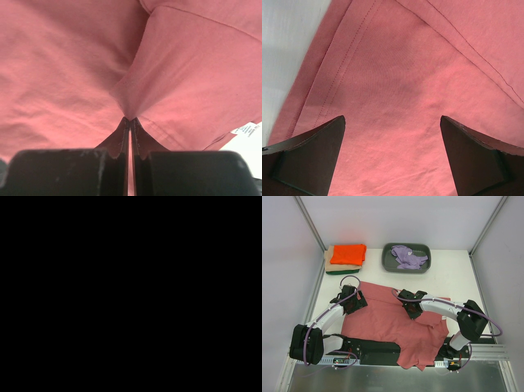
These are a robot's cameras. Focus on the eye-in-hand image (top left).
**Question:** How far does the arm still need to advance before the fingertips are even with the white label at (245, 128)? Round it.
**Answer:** 4 centimeters

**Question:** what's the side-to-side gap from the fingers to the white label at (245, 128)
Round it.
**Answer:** right: 18 centimeters

